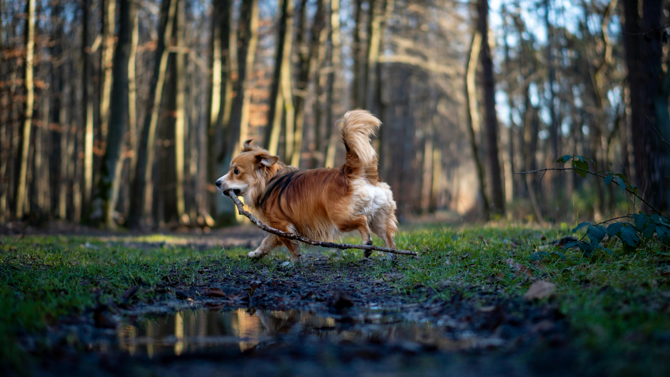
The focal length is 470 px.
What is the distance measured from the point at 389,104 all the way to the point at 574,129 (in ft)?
25.5

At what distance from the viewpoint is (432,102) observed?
30.9 metres

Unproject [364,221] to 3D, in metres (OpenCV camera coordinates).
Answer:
(0.34, 0.38, 5.41)

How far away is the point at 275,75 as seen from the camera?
14922 mm

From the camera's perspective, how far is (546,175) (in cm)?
2469

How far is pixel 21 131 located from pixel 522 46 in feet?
60.5

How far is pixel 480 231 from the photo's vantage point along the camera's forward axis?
7.43 metres

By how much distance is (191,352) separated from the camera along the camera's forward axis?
8.60 feet

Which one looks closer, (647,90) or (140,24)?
(647,90)

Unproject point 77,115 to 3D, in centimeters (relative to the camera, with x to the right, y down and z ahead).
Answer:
(-1391, -395, 2520)

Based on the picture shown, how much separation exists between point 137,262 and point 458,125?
22852mm

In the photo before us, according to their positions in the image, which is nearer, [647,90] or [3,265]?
[3,265]

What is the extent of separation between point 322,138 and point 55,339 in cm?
1962

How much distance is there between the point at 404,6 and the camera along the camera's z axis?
1805 cm

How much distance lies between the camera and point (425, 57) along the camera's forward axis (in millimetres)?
21234

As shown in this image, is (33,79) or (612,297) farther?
(33,79)

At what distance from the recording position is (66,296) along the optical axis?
353 centimetres

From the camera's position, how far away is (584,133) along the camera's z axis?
23.8 m

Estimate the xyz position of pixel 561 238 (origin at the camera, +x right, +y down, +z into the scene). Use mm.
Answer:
(2845, 629, 5867)

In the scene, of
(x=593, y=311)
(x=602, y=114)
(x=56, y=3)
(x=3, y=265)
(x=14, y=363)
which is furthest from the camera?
(x=56, y=3)

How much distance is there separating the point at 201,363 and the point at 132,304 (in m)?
1.70

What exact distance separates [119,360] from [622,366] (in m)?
2.34

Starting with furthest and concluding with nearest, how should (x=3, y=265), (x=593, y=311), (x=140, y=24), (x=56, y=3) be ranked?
(x=140, y=24)
(x=56, y=3)
(x=3, y=265)
(x=593, y=311)
